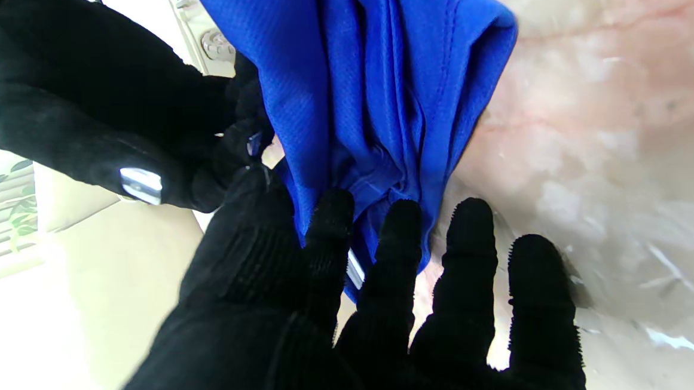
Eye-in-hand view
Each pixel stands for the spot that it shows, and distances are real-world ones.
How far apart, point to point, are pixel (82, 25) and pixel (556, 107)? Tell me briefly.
I get 0.196 m.
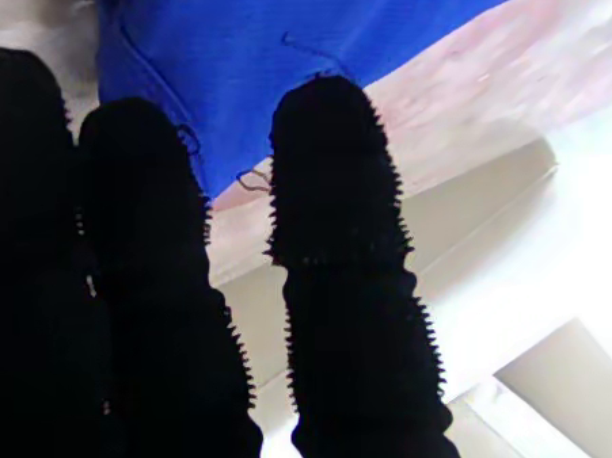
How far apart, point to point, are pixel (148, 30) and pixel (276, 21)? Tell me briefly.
I get 0.037 m.
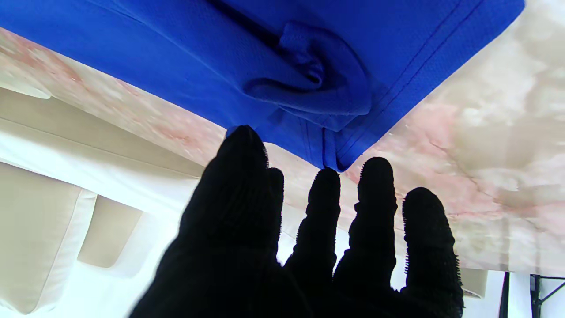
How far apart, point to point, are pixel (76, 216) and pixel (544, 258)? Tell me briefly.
I get 0.740 m.
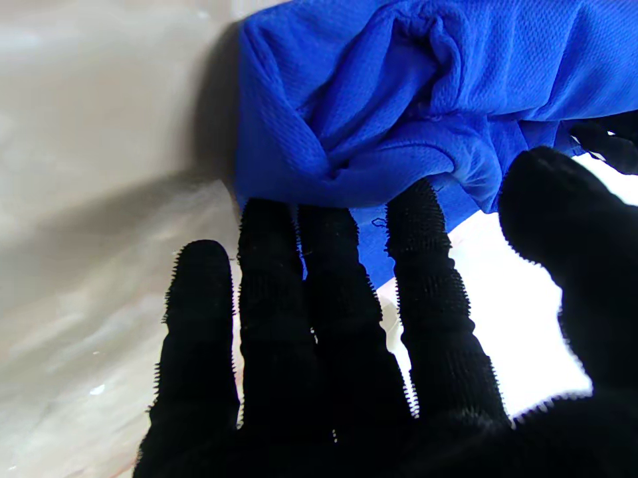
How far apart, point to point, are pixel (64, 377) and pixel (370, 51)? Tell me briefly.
I get 0.159 m.
